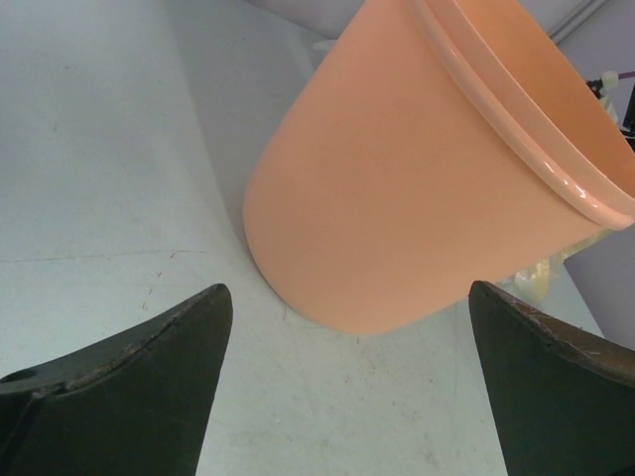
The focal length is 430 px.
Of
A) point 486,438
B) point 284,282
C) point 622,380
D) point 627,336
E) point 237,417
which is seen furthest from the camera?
point 627,336

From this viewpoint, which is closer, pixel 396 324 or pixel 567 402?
pixel 567 402

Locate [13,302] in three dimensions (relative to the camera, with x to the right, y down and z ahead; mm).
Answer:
(-172, 37, 255)

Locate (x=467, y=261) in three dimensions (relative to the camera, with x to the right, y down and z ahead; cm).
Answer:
(9.3, 1.4, 25.7)

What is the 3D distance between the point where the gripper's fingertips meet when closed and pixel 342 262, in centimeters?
14.6

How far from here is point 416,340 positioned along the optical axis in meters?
0.432

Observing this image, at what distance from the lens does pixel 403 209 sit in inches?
9.81

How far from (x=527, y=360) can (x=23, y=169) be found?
325 mm

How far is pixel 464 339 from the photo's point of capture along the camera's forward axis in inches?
18.89

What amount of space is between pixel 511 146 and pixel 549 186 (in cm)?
2.9

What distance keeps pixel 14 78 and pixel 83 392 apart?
13.55 inches

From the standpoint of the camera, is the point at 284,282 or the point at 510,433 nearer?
the point at 510,433

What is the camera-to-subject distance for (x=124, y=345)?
0.307 feet

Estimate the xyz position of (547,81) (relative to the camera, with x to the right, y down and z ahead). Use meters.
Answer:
(0.197, -0.134, 0.348)

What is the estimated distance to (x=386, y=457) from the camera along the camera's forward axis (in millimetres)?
341

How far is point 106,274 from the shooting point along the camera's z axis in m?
0.292

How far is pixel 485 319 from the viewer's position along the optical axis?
127mm

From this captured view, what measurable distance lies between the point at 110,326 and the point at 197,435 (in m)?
0.183

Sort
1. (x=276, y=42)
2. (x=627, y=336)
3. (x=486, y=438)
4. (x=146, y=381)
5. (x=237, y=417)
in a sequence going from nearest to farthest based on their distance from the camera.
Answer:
(x=146, y=381) < (x=237, y=417) < (x=486, y=438) < (x=276, y=42) < (x=627, y=336)

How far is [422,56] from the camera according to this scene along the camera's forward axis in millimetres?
211

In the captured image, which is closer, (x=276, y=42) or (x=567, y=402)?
(x=567, y=402)

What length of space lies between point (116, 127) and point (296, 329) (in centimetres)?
21.9

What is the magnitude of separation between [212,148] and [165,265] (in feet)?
0.442

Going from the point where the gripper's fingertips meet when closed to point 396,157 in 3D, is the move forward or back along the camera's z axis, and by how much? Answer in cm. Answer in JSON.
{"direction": "forward", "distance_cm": 8.9}

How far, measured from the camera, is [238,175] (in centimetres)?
40.7

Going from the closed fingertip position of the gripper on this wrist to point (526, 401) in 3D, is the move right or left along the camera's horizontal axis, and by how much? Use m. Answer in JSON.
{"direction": "right", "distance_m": 0.038}

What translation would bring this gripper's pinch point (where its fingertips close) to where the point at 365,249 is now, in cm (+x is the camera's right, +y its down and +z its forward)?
(2.1, -1.1, 13.0)
